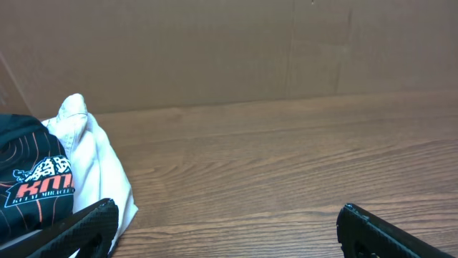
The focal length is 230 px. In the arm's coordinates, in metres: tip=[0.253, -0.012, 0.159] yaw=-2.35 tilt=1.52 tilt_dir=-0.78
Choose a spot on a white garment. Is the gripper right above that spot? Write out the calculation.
White garment: at (99, 175)
Spot straight below the gripper: below the image
Error right in the image ~ -0.176 m
Error up in the image ~ 0.170 m
Image right, in the arm's axes = (cos(yaw), sin(yaw)) = (cos(-2.35), sin(-2.35)) = (-0.703, -0.711)
Image up, in the arm's axes = (-sin(yaw), cos(yaw)) = (0.711, -0.703)
Move = error right * image right + error up * image up = -0.176 * (-0.703, -0.711) + 0.170 * (0.711, -0.703) = (0.245, 0.006) m
Target = tip + move = (0.253, -0.012) + (0.245, 0.006) = (0.498, -0.006) m
Distance to move = sqrt(0.245**2 + 0.006**2) = 0.245 m
Lined up (within 0.02 m)? 0.245 >= 0.02, so no
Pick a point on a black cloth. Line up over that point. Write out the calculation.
Black cloth: at (37, 189)
Spot straight below the gripper: below the image
Error right in the image ~ -0.185 m
Error up in the image ~ 0.097 m
Image right, in the arm's axes = (cos(yaw), sin(yaw)) = (cos(-2.35), sin(-2.35)) = (-0.703, -0.711)
Image up, in the arm's axes = (-sin(yaw), cos(yaw)) = (0.711, -0.703)
Move = error right * image right + error up * image up = -0.185 * (-0.703, -0.711) + 0.097 * (0.711, -0.703) = (0.199, 0.063) m
Target = tip + move = (0.253, -0.012) + (0.199, 0.063) = (0.452, 0.051) m
Distance to move = sqrt(0.199**2 + 0.063**2) = 0.209 m
Already lined up (within 0.02 m)? 0.209 >= 0.02, so no
